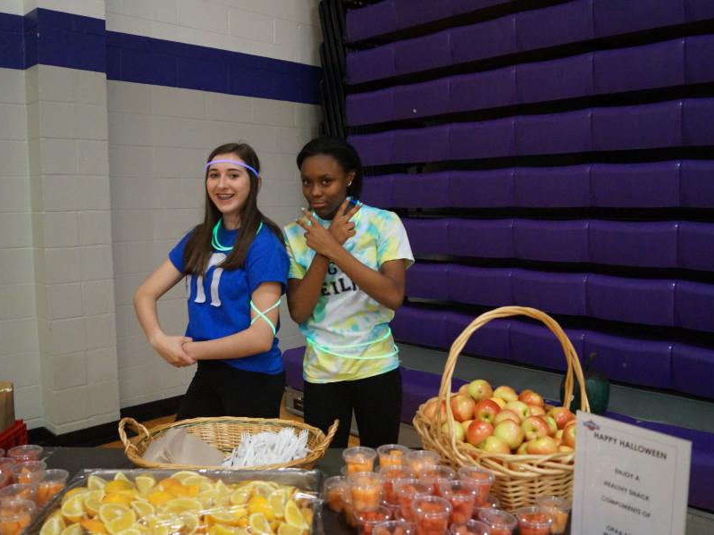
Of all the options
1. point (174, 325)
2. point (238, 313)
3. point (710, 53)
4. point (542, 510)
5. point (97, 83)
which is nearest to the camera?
point (542, 510)

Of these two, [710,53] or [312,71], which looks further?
[312,71]

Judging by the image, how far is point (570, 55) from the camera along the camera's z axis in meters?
3.71

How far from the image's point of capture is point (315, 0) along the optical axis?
16.5 ft

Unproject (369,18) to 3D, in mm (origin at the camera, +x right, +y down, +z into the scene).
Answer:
(89, -1780, 4469)

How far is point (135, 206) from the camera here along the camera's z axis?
13.2 ft

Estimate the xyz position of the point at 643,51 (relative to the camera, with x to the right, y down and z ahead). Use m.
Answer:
(1.43, -1.08, 3.16)

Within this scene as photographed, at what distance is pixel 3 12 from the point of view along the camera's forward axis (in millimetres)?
3416

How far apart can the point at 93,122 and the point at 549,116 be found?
8.61 ft

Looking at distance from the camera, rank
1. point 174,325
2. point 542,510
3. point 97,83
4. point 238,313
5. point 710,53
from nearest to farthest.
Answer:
1. point 542,510
2. point 238,313
3. point 710,53
4. point 97,83
5. point 174,325

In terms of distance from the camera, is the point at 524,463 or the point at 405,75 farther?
the point at 405,75

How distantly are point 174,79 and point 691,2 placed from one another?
10.0 feet

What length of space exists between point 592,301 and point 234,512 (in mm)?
2679

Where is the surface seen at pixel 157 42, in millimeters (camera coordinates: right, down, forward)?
(-1312, -1483, 4084)

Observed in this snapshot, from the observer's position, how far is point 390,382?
1.86 m

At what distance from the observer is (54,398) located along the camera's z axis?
11.8ft

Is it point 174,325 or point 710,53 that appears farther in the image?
point 174,325

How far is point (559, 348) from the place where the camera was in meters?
3.42

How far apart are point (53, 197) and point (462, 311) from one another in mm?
2553

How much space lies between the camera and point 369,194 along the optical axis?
14.5 feet

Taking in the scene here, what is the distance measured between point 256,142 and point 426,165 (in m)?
1.30

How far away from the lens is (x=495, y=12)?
397 centimetres

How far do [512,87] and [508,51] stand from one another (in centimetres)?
23
